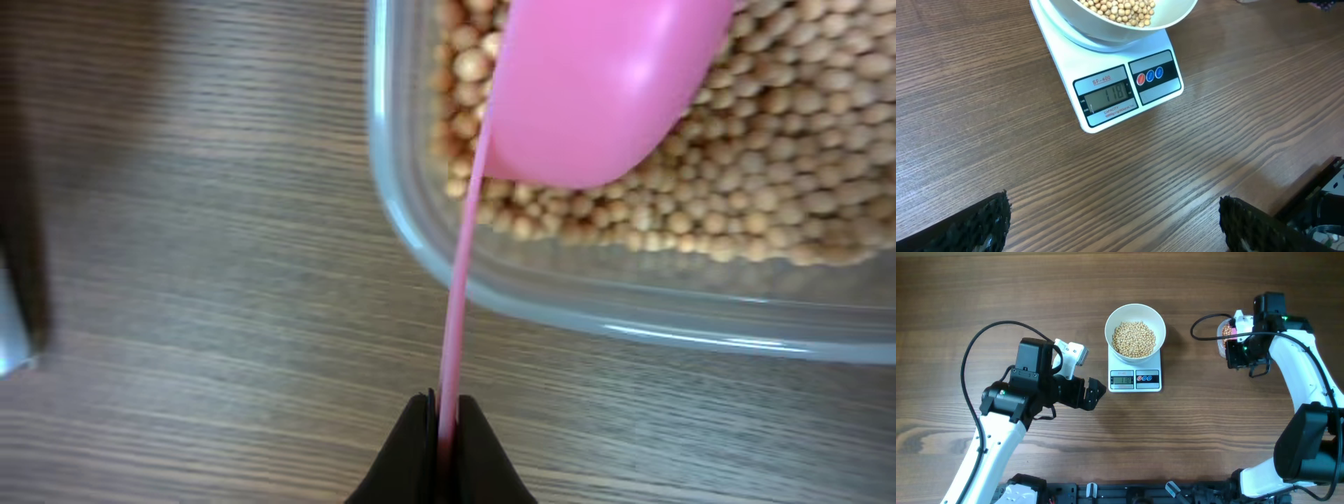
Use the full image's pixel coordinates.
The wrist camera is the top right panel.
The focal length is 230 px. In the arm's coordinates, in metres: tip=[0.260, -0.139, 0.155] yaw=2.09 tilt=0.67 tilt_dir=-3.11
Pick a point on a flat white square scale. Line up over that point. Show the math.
Flat white square scale: pixel (1127, 83)
Going straight down, the gripper lands at: (1066, 174)
Offset right in the image ≈ 0.065 m
Offset up in the image ≈ 0.107 m
Image right, in the arm's axes = (cos(yaw), sin(yaw)) = (cos(2.09), sin(2.09)) = (-0.496, 0.868)
Image up, in the arm's axes = (-sin(yaw), cos(yaw)) = (-0.868, -0.496)
Move = offset right × image right + offset up × image up = 0.065 × (-0.496, 0.868) + 0.107 × (-0.868, -0.496) = (-0.125, 0.003) m
Target = tip + move = (0.260, -0.139) + (-0.125, 0.003) = (0.135, -0.136) m
Distance to move = √((-0.125)² + 0.003²) = 0.125 m
Lined up to begin with (within 0.02 m)? 0.125 ≥ 0.02, so no
